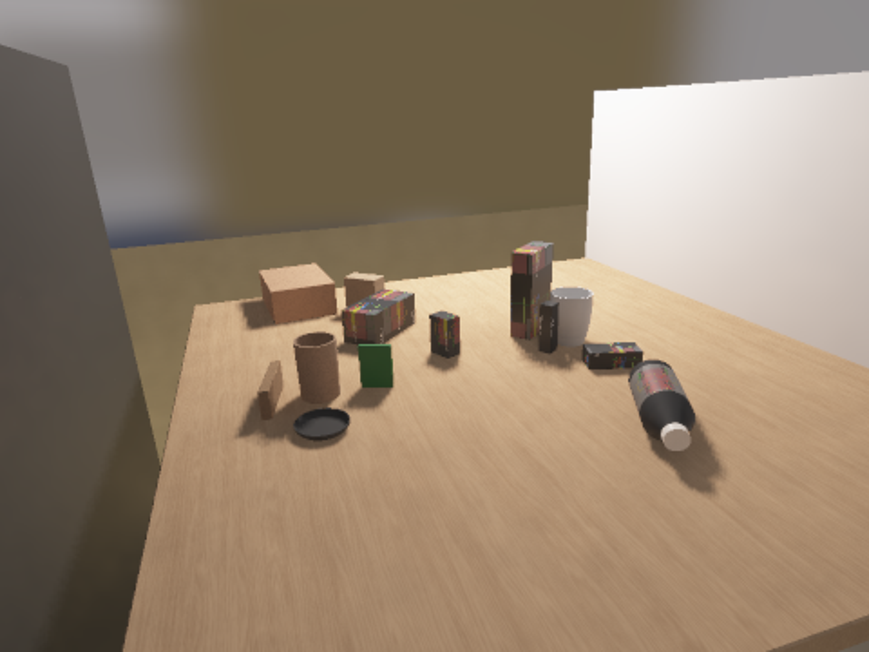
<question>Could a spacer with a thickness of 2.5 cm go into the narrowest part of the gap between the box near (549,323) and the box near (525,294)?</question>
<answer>Yes</answer>
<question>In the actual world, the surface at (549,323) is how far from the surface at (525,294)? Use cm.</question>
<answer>8.2</answer>
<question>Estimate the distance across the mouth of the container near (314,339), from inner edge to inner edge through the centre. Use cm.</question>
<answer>5.7</answer>
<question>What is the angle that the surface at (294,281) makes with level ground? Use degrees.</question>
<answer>2</answer>
